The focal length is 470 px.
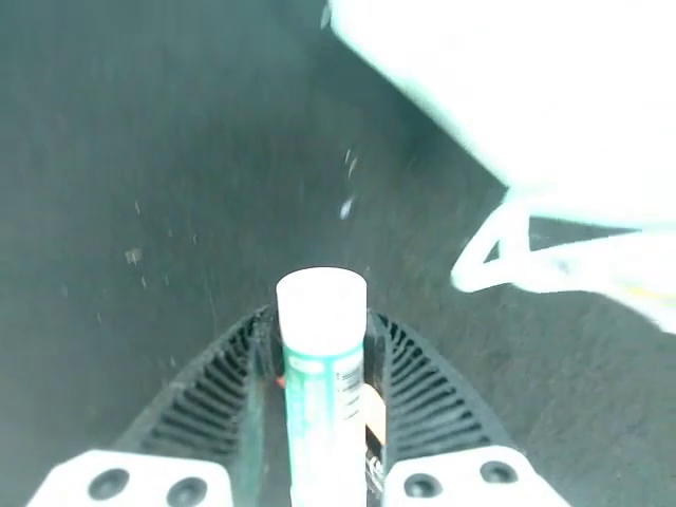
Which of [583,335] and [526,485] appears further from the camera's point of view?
[583,335]

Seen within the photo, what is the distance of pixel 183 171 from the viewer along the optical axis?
8.17 inches

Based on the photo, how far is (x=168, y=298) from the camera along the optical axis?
202mm

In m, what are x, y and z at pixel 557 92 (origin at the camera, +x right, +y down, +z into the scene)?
(0.099, -0.077, 0.228)

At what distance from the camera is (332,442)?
122 millimetres

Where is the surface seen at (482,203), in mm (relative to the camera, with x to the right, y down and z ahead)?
(61, -23, 219)

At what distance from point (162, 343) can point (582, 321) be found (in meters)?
0.186

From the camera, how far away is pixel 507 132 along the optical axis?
22.4 centimetres

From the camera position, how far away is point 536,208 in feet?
0.726

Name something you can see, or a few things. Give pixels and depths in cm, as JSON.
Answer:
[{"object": "teal label", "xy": [320, 401], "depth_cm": 11.9}]

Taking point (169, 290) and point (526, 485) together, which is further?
point (169, 290)

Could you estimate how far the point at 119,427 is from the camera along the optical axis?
0.195m

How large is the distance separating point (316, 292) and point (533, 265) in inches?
5.35

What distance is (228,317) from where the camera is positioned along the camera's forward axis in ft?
0.670

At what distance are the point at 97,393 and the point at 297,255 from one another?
0.099 m

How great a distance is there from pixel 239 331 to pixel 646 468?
7.89 inches

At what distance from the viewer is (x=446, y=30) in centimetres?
22.4
